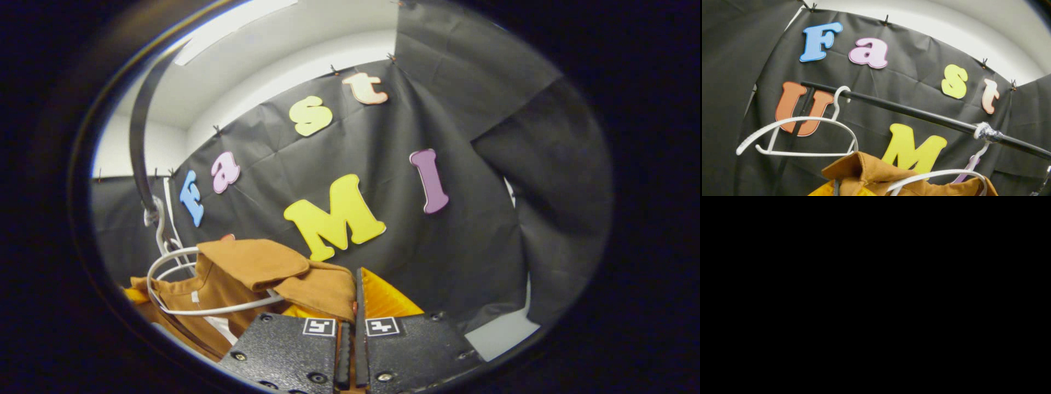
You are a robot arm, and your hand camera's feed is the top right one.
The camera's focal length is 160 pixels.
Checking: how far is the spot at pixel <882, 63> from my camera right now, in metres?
0.801 m.
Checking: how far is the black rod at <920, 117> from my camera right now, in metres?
0.242 m.
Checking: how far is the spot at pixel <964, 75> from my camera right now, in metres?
0.818 m.
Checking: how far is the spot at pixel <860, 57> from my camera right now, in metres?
0.800 m.
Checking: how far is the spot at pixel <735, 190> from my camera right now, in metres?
0.474 m.
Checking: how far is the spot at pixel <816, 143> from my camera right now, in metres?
0.645 m.
